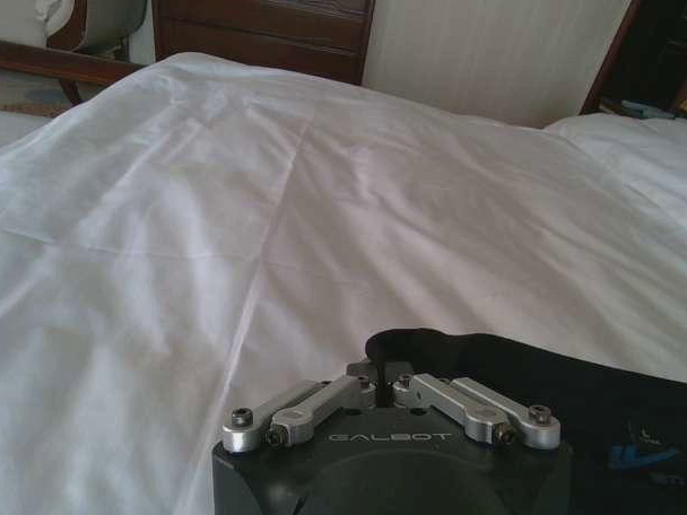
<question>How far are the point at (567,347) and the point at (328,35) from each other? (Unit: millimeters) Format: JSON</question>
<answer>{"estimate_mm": 2348}</answer>
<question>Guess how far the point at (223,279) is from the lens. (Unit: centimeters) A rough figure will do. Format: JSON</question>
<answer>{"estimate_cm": 43}</answer>
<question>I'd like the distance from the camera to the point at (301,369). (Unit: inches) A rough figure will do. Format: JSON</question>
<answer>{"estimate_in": 14}</answer>
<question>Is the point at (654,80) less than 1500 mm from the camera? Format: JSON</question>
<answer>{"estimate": false}</answer>
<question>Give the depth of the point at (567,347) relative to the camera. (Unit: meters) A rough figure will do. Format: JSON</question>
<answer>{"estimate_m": 0.42}</answer>
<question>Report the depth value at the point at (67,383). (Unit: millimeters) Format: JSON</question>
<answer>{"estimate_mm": 316}</answer>
